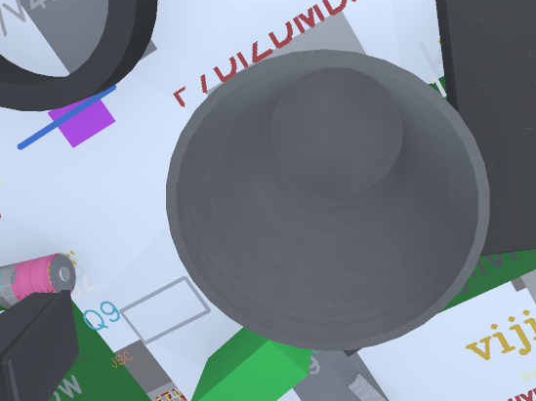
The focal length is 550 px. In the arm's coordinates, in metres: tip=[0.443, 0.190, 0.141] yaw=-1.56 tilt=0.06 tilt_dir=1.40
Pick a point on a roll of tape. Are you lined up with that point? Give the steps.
Roll of tape: at (116, 38)
Where the gripper would land: (340, 148)
Gap right in the picture ≈ -0.087 m
Gap up in the picture ≈ 0.048 m
Picture right, in the arm's axes = (cos(yaw), sin(yaw)) = (cos(-1.56), sin(-1.56)) = (0.011, -1.000)
Picture up, in the arm's axes = (-sin(yaw), cos(yaw)) = (1.000, 0.011)
Move = gap right * picture right + gap up * picture up = -0.087 * (0.011, -1.000) + 0.048 * (1.000, 0.011) = (0.047, 0.088) m
New position = tip + move = (0.443, 0.190) + (0.047, 0.088) = (0.490, 0.278) m
Distance to move = sqrt(0.047^2 + 0.088^2) = 0.100 m
Lined up (within 0.02 m)? 0.100 >= 0.02, so no
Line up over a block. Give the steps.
Block: at (510, 100)
Where the gripper would land: (340, 148)
Gap right in the picture ≈ 0.064 m
Gap up in the picture ≈ 0.026 m
Picture right, in the arm's axes = (cos(yaw), sin(yaw)) = (cos(-1.56), sin(-1.56)) = (0.011, -1.000)
Picture up, in the arm's axes = (-sin(yaw), cos(yaw)) = (1.000, 0.011)
Move = gap right * picture right + gap up * picture up = 0.064 * (0.011, -1.000) + 0.026 * (1.000, 0.011) = (0.027, -0.064) m
New position = tip + move = (0.443, 0.190) + (0.027, -0.064) = (0.470, 0.126) m
Distance to move = sqrt(0.027^2 + (-0.064)^2) = 0.069 m
Lined up before moving (within 0.02 m)? 0.069 >= 0.02, so no
